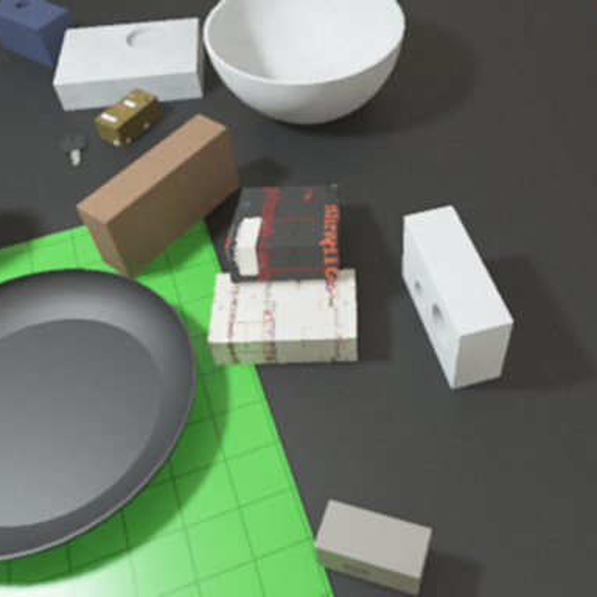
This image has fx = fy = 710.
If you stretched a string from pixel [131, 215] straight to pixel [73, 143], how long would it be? 20.2 centimeters
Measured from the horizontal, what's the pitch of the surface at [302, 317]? 0 degrees
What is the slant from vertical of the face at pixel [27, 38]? 0 degrees
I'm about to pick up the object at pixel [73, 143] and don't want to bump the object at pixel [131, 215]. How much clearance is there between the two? 12.1 centimeters
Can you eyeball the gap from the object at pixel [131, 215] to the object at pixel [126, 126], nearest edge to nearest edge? 10.4 centimeters
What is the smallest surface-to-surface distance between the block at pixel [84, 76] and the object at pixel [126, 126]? 0.7 centimeters
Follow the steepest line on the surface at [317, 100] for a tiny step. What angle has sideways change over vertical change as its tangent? 15 degrees
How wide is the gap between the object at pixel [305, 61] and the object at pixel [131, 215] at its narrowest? 5.4 centimeters
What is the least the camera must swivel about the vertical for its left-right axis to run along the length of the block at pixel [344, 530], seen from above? 20 degrees
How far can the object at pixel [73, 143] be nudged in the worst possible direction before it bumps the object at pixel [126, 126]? 1.6 centimeters
